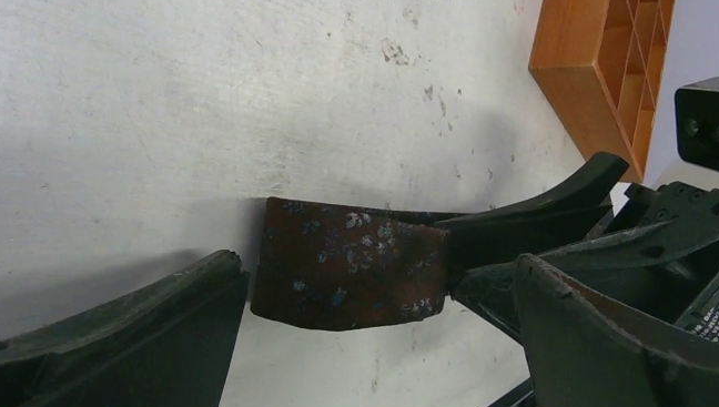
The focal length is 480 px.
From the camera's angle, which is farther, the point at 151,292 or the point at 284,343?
the point at 284,343

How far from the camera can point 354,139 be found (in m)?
0.216

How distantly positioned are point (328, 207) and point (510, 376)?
1.027 feet

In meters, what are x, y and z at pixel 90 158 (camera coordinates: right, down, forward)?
(-0.073, -0.012, 0.135)

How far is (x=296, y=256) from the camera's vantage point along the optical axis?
159mm

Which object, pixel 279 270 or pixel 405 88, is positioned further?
pixel 405 88

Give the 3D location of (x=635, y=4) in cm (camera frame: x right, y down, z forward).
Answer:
(24.1, -17.4, 40.2)

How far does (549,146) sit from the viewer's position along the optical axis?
1.344 feet

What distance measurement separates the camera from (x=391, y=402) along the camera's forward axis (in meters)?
0.263

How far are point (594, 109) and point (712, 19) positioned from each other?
523 mm

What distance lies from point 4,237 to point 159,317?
5.5 centimetres

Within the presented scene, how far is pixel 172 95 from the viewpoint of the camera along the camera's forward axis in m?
0.151

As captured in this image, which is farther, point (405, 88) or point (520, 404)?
point (520, 404)

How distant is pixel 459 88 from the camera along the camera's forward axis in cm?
28.1

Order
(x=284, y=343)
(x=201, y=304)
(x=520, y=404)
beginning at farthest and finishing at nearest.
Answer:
(x=520, y=404)
(x=284, y=343)
(x=201, y=304)

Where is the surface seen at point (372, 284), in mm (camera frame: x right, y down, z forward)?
(5, 28, 164)

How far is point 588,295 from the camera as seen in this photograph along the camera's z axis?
0.330 ft

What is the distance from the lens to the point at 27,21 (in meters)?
0.121

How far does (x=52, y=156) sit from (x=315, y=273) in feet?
0.261

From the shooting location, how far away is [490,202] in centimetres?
33.0

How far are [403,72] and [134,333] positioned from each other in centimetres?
18.3

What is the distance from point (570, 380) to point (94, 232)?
12.8 centimetres

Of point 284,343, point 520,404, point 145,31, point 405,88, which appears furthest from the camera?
point 520,404
